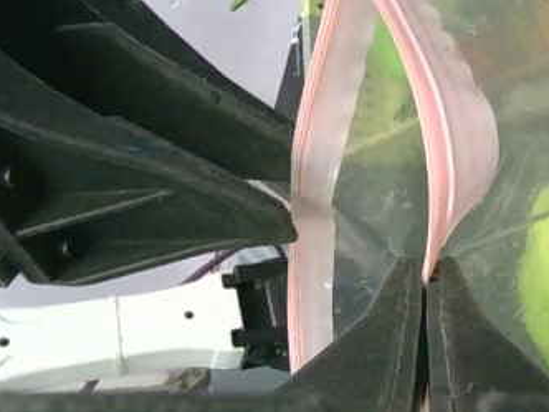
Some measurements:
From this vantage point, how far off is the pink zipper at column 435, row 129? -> The z-distance from the camera to the pink zipper at column 435, row 129 is 13.8 cm.
